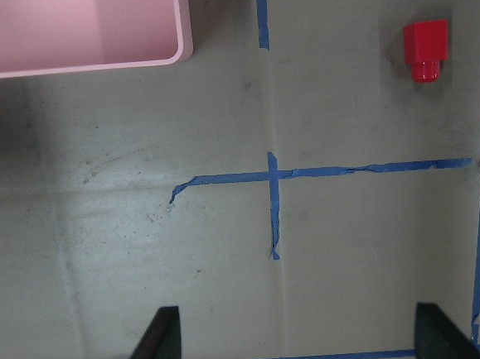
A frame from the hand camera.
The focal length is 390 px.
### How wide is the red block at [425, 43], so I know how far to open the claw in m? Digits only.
0.041

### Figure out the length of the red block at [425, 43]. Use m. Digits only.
0.058

